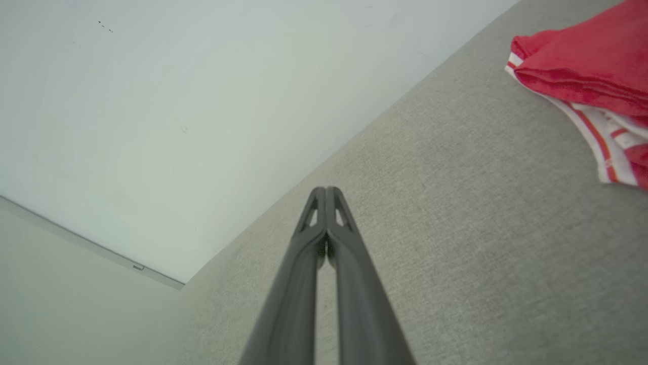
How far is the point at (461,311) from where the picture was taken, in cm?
approximately 15.5 centimetres
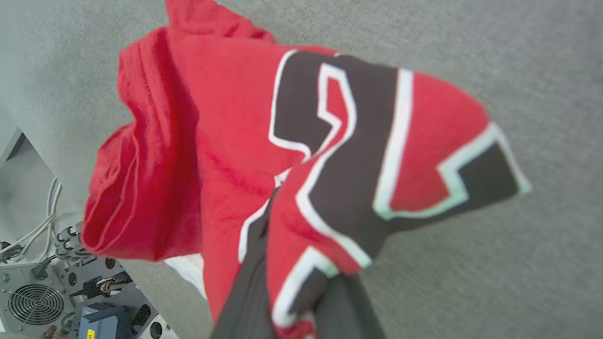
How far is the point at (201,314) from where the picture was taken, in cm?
approximately 20.3 centimetres
